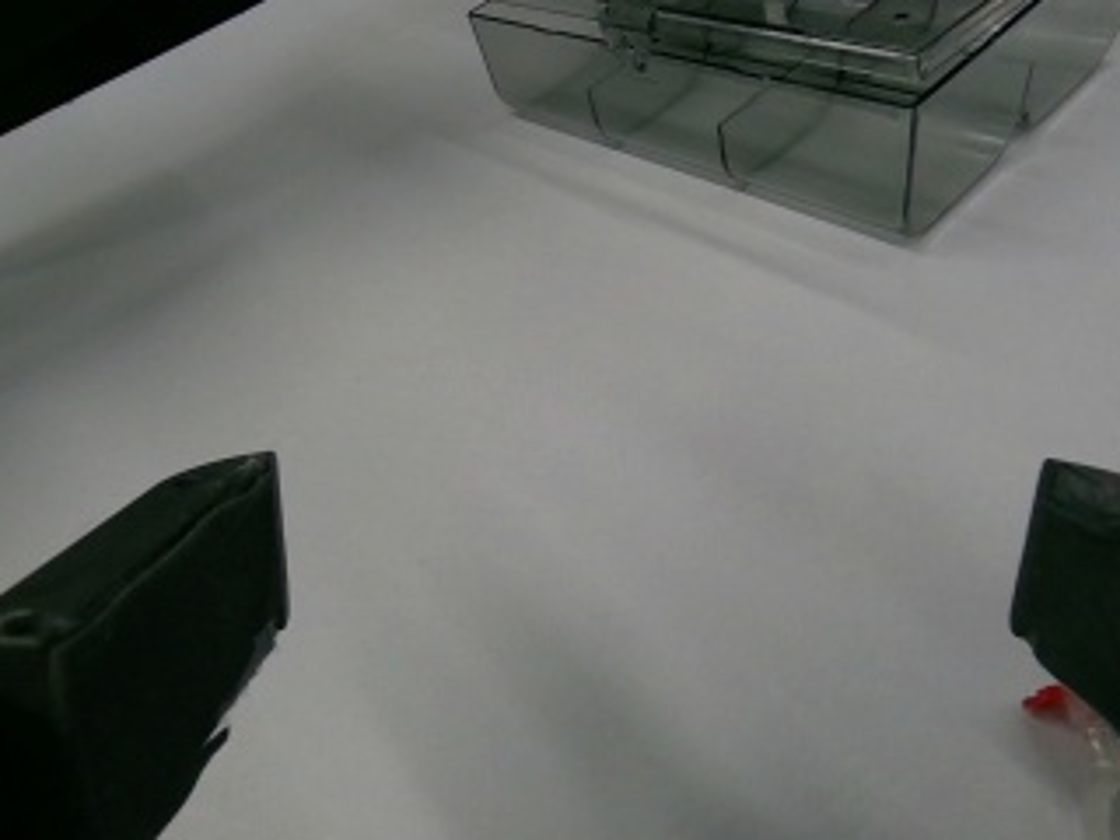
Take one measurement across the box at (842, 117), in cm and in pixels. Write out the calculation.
True size ~ 18.2 cm
Endpoints: (526, 117), (1044, 117)
Size in pixels = 1044 - 526 = 518 px
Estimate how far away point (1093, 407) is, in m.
0.163
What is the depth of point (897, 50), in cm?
17.6
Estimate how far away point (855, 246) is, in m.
0.215
